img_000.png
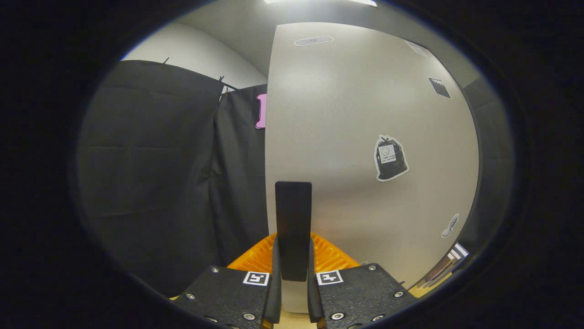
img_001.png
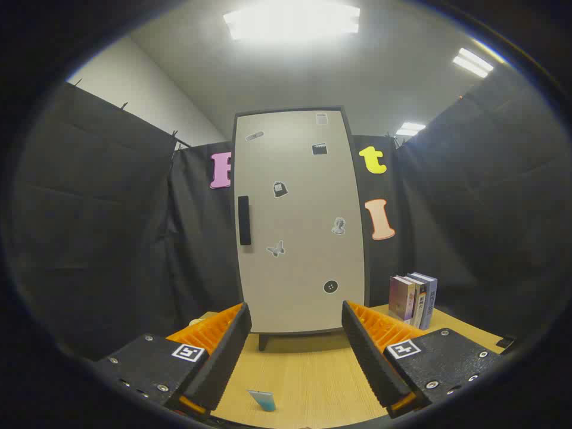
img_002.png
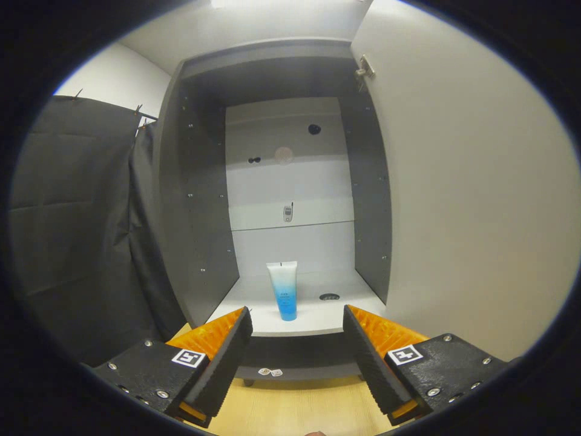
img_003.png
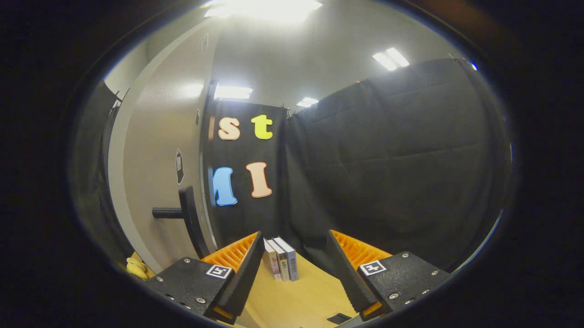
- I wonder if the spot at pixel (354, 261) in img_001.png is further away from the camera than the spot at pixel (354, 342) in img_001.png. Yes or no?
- Yes.
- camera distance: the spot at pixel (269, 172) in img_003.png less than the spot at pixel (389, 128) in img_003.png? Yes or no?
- No.
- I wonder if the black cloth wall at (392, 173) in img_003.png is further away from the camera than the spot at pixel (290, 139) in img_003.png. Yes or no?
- No.
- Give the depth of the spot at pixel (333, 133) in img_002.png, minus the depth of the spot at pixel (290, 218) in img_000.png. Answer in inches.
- 16.1 in.
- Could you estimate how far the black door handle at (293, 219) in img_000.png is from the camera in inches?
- About 4.5 in.
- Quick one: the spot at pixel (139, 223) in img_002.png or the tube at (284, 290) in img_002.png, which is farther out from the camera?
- The spot at pixel (139, 223) in img_002.png.
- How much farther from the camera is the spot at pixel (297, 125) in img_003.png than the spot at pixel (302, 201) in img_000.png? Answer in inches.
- 43.2 in.
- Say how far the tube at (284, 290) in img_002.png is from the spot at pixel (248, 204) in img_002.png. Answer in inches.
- About 12.1 in.
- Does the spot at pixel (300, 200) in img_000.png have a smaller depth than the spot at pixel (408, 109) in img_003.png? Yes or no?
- Yes.
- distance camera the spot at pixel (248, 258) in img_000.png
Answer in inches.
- About 3.5 in.
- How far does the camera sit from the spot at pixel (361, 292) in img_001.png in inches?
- About 16.5 in.
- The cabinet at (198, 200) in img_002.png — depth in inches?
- About 14.2 in.
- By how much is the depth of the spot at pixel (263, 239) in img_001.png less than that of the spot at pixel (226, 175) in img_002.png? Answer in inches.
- 2.9 in.
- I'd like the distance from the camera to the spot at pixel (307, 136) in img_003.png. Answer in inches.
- About 44.1 in.
